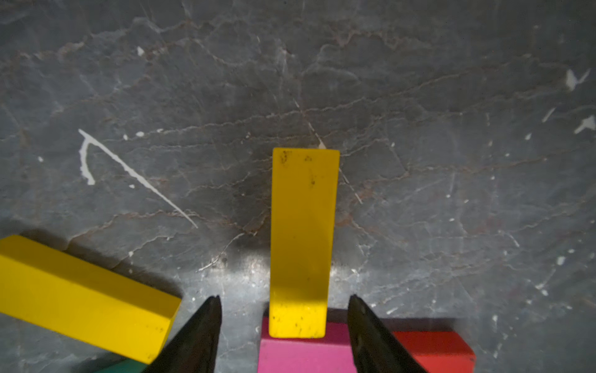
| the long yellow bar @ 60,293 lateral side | Left. |
